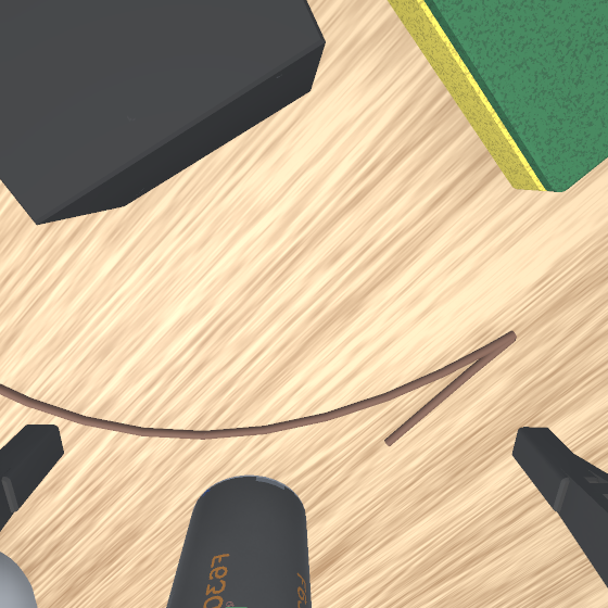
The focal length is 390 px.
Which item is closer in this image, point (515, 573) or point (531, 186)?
point (531, 186)

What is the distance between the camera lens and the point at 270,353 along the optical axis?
0.158 meters

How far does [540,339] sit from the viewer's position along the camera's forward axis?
0.529 feet

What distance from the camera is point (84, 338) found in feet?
0.498

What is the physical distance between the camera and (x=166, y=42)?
7.7 centimetres

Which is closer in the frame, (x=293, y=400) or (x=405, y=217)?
(x=405, y=217)

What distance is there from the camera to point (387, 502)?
7.32 inches

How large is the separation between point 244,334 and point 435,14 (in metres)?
0.119

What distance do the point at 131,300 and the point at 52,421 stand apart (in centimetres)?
6.7

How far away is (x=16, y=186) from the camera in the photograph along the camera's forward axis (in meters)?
0.084

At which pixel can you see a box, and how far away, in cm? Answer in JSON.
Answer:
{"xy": [138, 91], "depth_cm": 7.9}

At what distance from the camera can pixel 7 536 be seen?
182 mm

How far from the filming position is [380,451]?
6.93 inches

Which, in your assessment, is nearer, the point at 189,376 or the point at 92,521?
the point at 189,376

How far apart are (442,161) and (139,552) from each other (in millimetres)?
222

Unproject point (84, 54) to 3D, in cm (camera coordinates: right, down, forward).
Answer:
(-4.4, -5.0, 7.7)

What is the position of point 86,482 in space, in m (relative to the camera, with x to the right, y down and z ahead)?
(-0.098, 0.081, 0.174)

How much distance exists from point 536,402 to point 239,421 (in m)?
0.132
